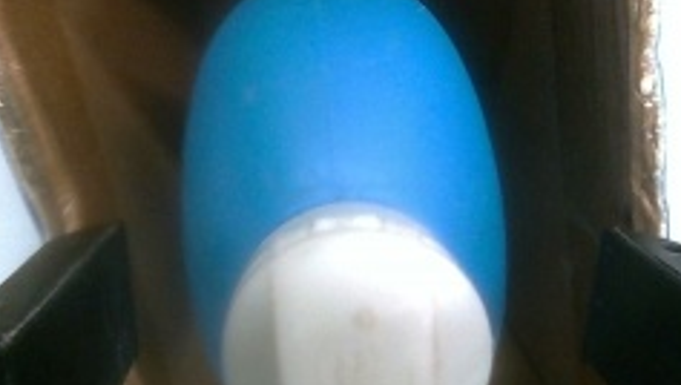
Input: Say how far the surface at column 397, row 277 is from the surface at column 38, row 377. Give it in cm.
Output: approx. 4.1 cm
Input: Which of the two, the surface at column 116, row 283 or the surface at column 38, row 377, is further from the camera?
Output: the surface at column 116, row 283
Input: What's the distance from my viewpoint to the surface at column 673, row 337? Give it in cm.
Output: approx. 7.9 cm
